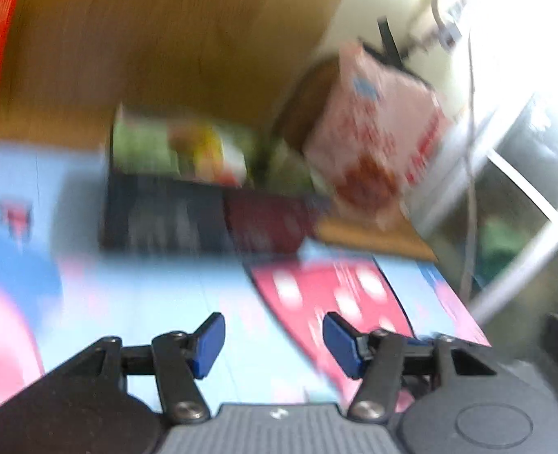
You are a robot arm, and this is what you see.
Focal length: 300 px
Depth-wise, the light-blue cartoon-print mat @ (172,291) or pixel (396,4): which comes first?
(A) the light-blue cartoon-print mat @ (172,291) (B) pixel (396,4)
A
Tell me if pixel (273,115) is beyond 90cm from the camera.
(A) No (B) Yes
A
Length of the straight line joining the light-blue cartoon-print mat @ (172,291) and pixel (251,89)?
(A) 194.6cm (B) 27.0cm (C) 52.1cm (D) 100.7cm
B
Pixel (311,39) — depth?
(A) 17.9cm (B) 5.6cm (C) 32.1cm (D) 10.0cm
C
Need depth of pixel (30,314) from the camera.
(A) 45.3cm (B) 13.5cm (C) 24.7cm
B
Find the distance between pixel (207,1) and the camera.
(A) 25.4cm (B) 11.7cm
A
